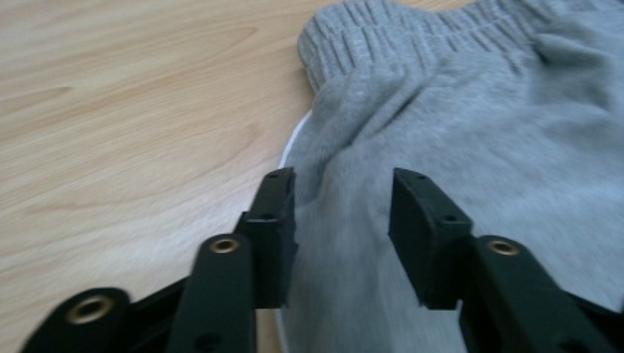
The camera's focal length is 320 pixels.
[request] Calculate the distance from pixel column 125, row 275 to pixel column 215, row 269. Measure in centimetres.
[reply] 8.2cm.
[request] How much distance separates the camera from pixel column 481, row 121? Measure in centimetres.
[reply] 14.6cm.
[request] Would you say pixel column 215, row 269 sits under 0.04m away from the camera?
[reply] No.
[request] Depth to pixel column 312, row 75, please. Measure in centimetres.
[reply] 16.2cm.
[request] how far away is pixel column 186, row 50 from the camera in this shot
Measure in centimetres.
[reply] 17.0cm.
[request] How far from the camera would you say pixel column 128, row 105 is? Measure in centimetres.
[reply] 15.3cm.
